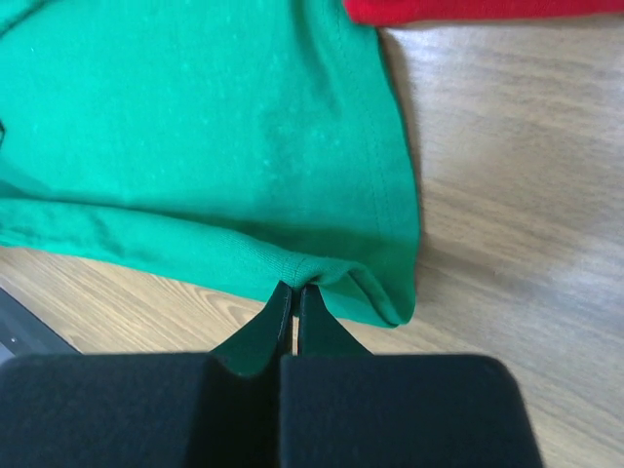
Input: How far is the green t-shirt at (196, 117) from where the picture was taken?
a) 0.126 m
b) 0.209 m
Output: b)
Input: As seen in the photo, which lies farther from the camera: pixel (260, 357) or pixel (335, 56)?
a) pixel (335, 56)
b) pixel (260, 357)
Output: a)
Input: Depth order question: does pixel (41, 293) come after pixel (390, 24) going away from the camera?
a) Yes
b) No
Output: a)
Input: Given pixel (427, 103) and pixel (112, 165), return the one farther from the camera.
a) pixel (112, 165)
b) pixel (427, 103)
Output: a)
Input: How much is the distance from pixel (41, 293) to the green t-shirt at (196, 117)?
a) 0.353 m
b) 0.606 m
Output: a)
Input: If I'm looking through this camera, how far away is pixel (17, 438)?
a) 0.046 m
b) 0.030 m
c) 0.020 m
d) 0.013 m
Output: b)
Input: Q: distance between pixel (260, 357) and pixel (17, 438)?
a) 0.096 m
b) 0.049 m
c) 0.188 m
Output: b)
Input: Distance, pixel (112, 165) to pixel (427, 103)?
a) 0.106 m
b) 0.219 m
Output: b)
